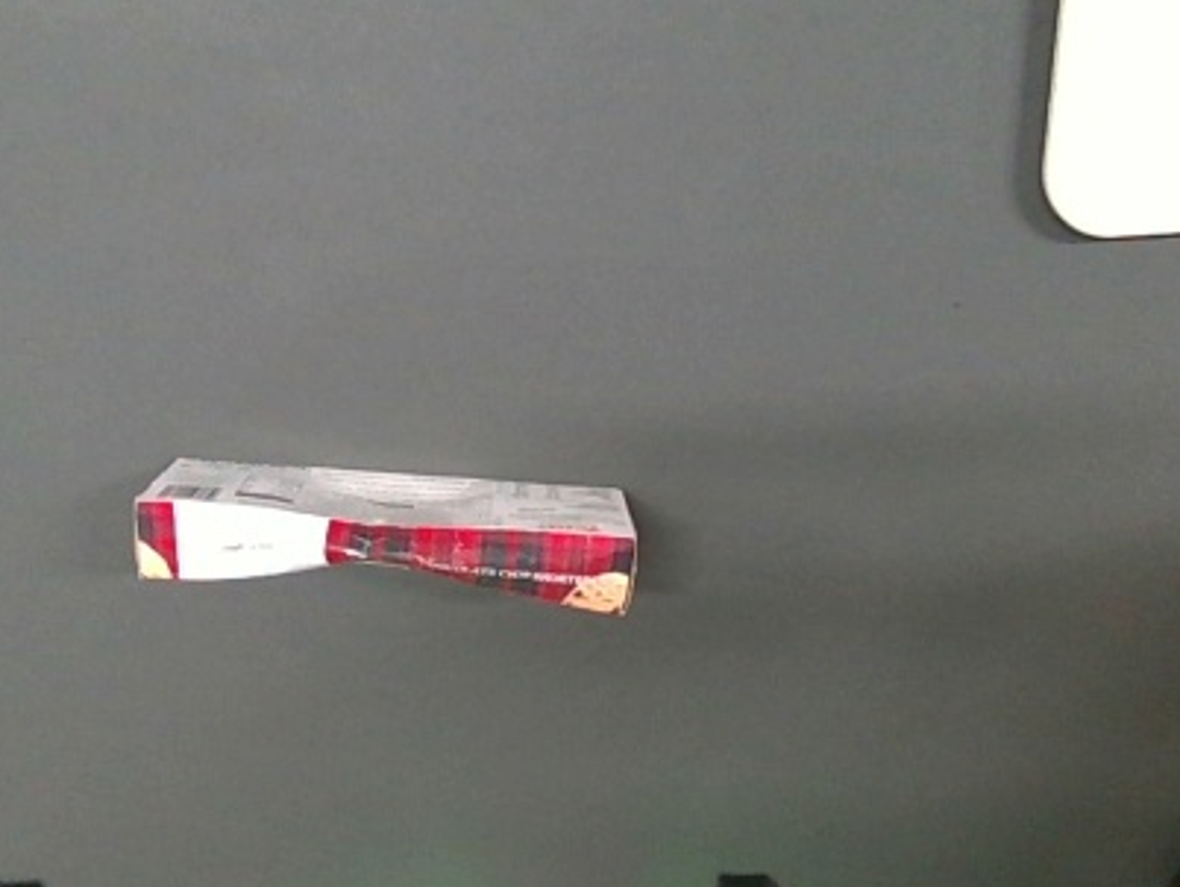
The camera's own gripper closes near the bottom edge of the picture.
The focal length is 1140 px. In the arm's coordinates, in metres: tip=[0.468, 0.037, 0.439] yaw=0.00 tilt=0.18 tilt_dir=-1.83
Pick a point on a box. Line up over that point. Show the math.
Box: at (385, 544)
Where the gripper would land: (468, 332)
Error right in the image ≈ -0.036 m
Error up in the image ≈ -0.085 m
Image right, in the arm's axes = (cos(yaw), sin(yaw)) = (cos(0.00), sin(0.00)) = (1.000, 0.000)
Image up, in the arm's axes = (-sin(yaw), cos(yaw)) = (0.000, 1.000)
Move = error right · image right + error up · image up = -0.036 · (1.000, 0.000) + (-0.085) · (0.000, 1.000) = (-0.036, -0.085) m
Goal = tip + move = (0.468, 0.037) + (-0.036, -0.085) = (0.432, -0.048) m
Length of the move = √((-0.036)² + (-0.085)²) = 0.092 m
Lined up already (within 0.02 m)? 0.092 ≥ 0.02, so no
